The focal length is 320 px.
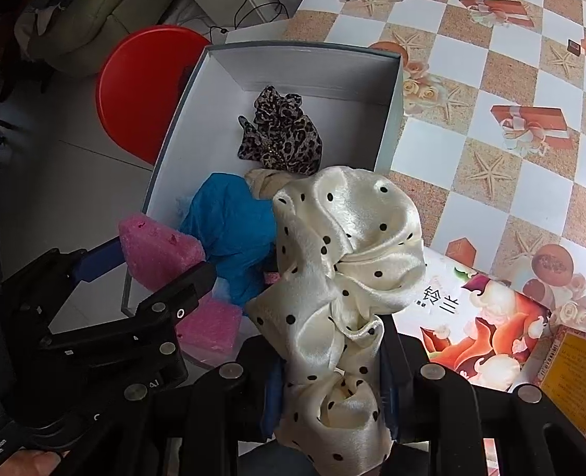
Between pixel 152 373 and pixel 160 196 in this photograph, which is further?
pixel 160 196

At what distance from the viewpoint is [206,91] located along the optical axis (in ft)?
1.03

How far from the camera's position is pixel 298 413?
0.293ft

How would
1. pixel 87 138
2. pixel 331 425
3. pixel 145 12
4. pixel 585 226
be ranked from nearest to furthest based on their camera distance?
pixel 331 425 < pixel 585 226 < pixel 145 12 < pixel 87 138

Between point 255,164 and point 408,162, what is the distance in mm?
168

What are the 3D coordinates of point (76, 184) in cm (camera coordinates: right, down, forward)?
(-112.7, -26.0, 136.6)

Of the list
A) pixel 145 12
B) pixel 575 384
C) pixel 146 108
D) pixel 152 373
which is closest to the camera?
pixel 152 373

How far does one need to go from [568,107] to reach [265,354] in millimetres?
394

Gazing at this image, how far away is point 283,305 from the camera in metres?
0.10

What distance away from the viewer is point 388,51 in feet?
0.73

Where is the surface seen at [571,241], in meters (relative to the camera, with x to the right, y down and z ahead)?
(0.281, 0.006, 0.236)

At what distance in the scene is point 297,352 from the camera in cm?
9.0

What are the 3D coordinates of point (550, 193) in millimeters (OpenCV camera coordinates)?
(260, -44, 248)

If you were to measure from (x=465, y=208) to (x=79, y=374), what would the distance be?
0.32 meters

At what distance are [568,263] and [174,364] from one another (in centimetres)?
34.6

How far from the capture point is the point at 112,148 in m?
1.28

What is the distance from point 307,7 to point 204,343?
1.429ft

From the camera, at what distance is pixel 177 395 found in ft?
0.25

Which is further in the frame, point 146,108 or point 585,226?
point 146,108

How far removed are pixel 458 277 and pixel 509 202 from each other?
0.12 m

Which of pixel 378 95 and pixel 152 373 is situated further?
pixel 378 95

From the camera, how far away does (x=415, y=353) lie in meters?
0.09

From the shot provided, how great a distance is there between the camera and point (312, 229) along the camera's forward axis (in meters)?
0.11
